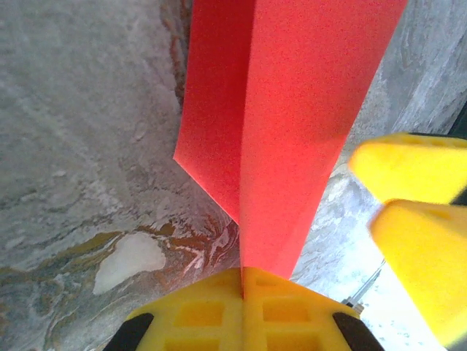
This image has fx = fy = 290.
**Question:** What would it take, sideways and vertically, for the arm to point at the paper at 292,109? [m] Leave out the unit. Count right and down as positive.
**Answer:** [+0.017, -0.050]

**Question:** How far does the hand have to reach forward to get level with the paper at 292,109? [m] Leave out the unit.
**Answer:** 0.027

